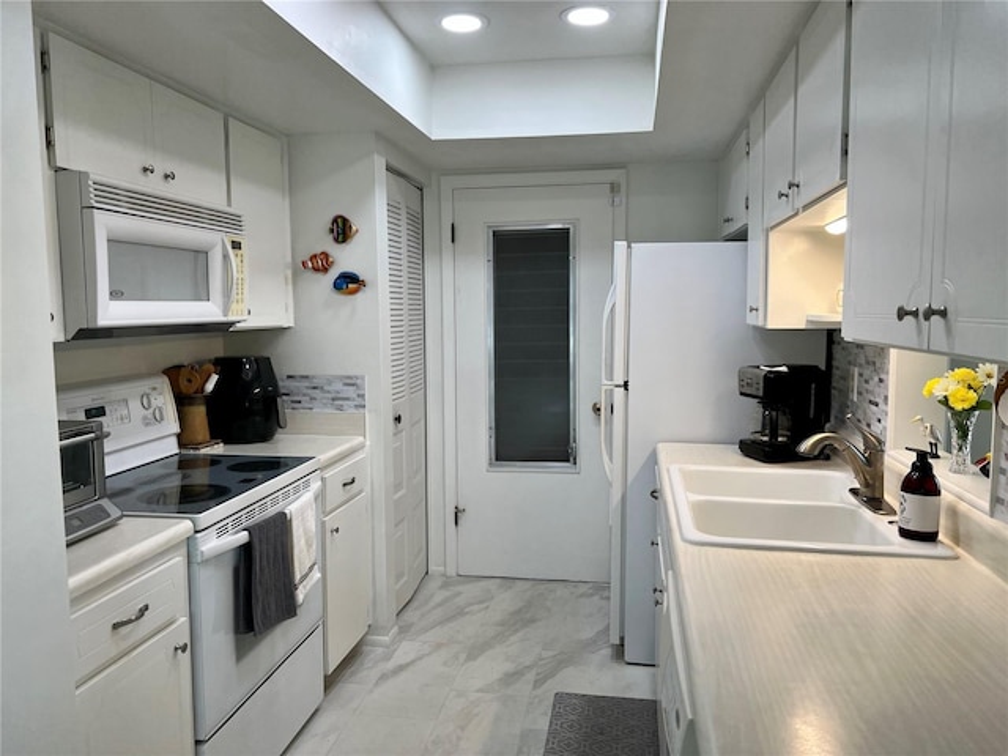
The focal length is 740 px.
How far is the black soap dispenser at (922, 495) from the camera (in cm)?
160.8
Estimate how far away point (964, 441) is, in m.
1.771
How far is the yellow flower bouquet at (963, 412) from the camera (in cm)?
170.8
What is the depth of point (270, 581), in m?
2.131
